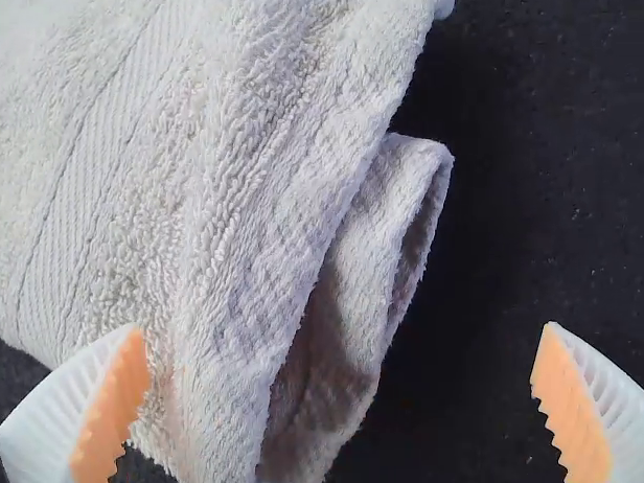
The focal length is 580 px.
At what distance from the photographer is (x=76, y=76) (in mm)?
146

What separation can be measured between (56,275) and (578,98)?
0.14 m

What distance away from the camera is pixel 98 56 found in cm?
14.6

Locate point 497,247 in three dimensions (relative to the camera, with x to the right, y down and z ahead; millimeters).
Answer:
(37, 1, 119)

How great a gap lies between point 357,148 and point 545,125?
48 millimetres

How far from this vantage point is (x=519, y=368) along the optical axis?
0.12 meters

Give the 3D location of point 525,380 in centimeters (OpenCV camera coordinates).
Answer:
(4.3, 3.0, 11.4)

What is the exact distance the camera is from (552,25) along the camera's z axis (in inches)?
4.66

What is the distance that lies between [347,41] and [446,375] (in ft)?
0.24

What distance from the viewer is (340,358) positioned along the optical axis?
4.17 inches

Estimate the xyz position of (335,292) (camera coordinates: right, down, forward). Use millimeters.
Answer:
(2, 9, 104)

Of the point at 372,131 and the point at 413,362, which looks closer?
the point at 372,131

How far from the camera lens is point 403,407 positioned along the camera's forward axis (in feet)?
0.40

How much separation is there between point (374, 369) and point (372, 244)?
0.02m

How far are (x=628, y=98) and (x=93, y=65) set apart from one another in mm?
141

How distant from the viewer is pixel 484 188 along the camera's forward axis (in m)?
0.12

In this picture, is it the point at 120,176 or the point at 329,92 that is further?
the point at 120,176

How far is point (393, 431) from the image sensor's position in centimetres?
12.1

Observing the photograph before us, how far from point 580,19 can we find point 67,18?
154mm

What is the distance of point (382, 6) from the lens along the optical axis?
102 mm
